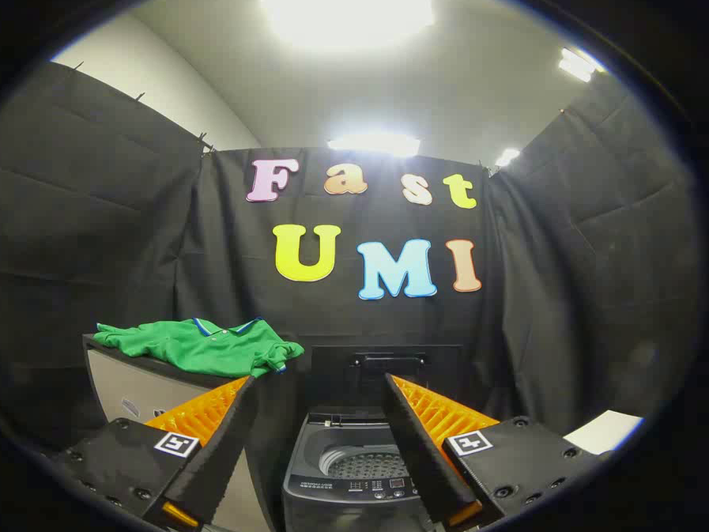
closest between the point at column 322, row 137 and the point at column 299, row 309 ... the point at column 299, row 309
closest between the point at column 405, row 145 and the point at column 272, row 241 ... the point at column 272, row 241
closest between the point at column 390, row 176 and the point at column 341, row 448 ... the point at column 341, row 448
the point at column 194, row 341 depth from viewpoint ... 39 centimetres
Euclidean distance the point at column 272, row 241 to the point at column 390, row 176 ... 75 centimetres
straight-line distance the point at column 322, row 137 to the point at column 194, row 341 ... 269 centimetres
